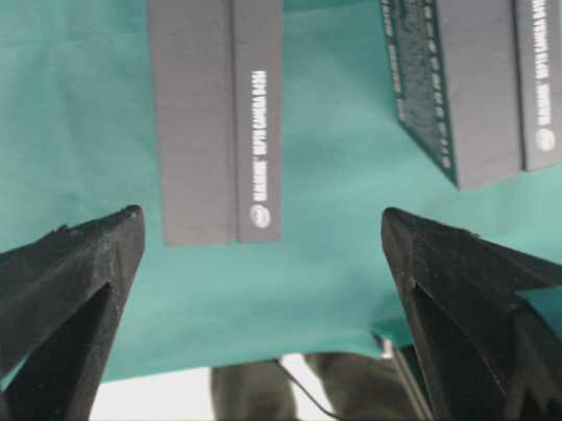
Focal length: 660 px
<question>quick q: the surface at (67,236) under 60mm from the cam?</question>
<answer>Nope</answer>
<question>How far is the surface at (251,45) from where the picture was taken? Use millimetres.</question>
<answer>273mm</answer>
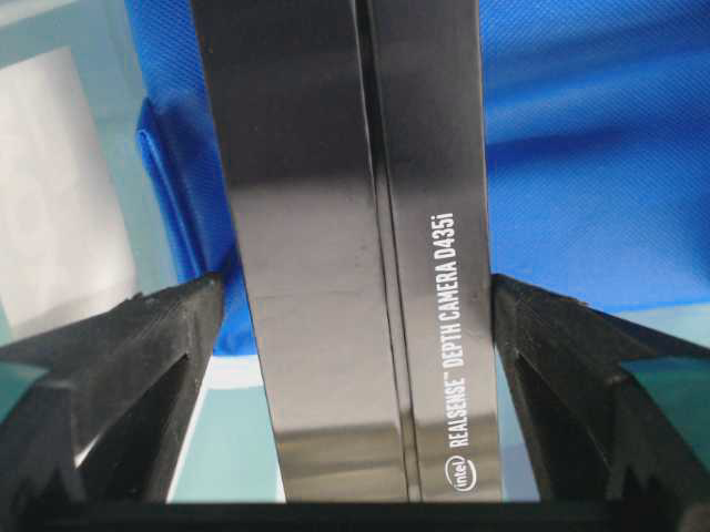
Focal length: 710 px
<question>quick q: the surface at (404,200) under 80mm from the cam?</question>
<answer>Nope</answer>
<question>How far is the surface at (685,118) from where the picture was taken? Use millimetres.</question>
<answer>234mm</answer>
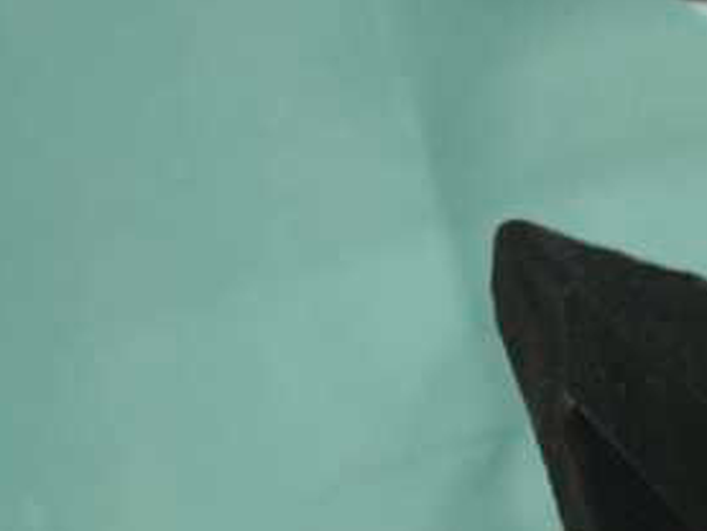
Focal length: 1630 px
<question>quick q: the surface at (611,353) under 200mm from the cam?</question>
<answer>Yep</answer>
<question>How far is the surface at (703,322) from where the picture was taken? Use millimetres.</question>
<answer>128mm</answer>
